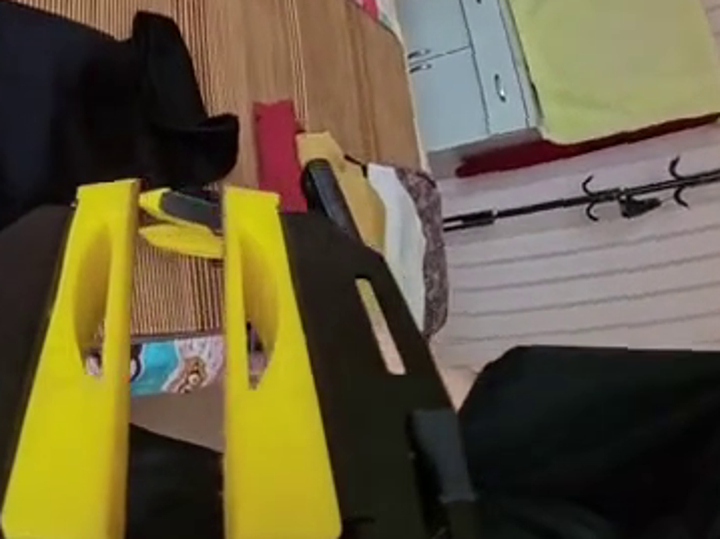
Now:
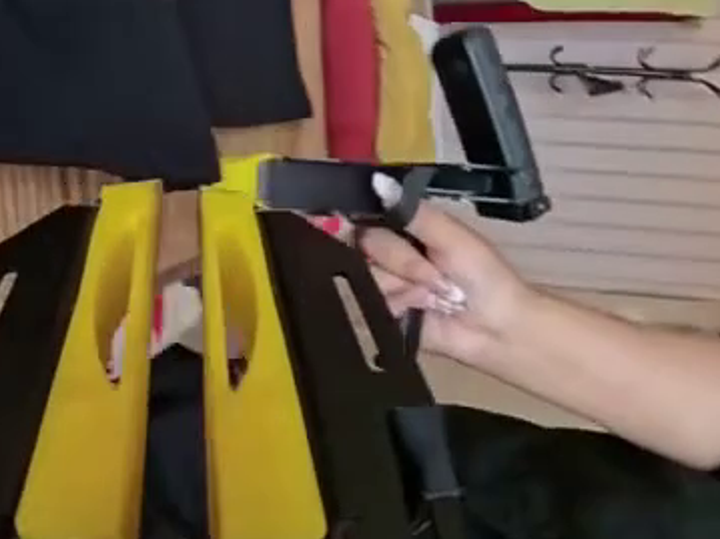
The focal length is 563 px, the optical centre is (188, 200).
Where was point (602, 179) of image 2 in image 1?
[655, 300]
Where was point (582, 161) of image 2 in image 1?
[632, 286]
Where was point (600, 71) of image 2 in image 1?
[634, 192]
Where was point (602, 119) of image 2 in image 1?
[645, 240]
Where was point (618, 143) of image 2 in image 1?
[665, 260]
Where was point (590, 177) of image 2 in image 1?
[643, 300]
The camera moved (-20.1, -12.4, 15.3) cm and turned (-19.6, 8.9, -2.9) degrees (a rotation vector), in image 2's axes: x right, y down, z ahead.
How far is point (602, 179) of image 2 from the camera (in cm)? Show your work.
Same point in image 1: (655, 300)
Lens distortion: too large to triangulate
Depth by eye ≈ 265.1 cm
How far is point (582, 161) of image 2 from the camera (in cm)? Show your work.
Same point in image 1: (632, 286)
Lens distortion: too large to triangulate
Depth by eye ≈ 268.8 cm
